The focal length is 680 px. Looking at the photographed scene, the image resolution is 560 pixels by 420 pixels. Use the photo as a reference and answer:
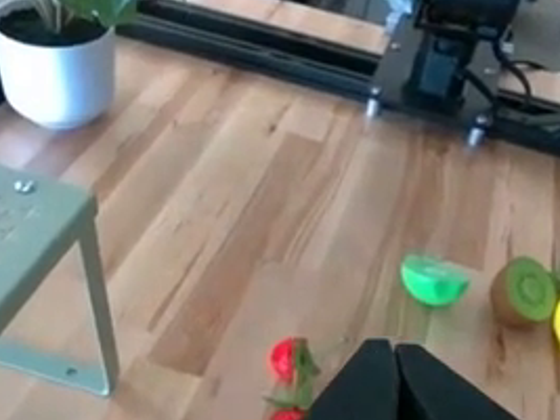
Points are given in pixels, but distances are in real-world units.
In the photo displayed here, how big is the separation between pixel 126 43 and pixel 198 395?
1.472ft

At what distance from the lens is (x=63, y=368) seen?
1.367ft

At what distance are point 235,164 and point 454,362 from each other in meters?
0.257

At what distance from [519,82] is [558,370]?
396mm

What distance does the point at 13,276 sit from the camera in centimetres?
27.3

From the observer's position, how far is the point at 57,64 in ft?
1.825

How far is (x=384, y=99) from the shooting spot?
2.219ft

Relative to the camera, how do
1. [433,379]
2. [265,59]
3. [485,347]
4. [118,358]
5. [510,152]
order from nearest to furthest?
[433,379]
[118,358]
[485,347]
[510,152]
[265,59]

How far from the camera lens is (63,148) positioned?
23.26 inches

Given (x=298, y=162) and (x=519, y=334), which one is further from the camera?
(x=298, y=162)

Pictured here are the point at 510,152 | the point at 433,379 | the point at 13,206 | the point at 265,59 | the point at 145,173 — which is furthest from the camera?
the point at 265,59

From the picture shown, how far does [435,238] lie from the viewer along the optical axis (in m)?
0.552

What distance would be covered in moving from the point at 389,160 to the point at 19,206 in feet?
1.279

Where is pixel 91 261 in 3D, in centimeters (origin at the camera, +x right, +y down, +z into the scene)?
(-9.1, 2.5, 33.5)

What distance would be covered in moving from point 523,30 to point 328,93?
2.493 metres

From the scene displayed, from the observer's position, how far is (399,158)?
0.632 metres

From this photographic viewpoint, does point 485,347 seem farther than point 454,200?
No

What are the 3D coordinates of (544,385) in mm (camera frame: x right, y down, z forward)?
(181, 119, 444)

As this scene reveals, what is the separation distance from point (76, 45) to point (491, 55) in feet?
1.436

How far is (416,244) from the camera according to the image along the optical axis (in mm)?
542

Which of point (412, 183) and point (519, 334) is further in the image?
point (412, 183)

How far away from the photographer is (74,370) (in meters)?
0.416

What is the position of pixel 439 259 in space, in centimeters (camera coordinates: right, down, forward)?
(12.7, 3.9, 53.1)
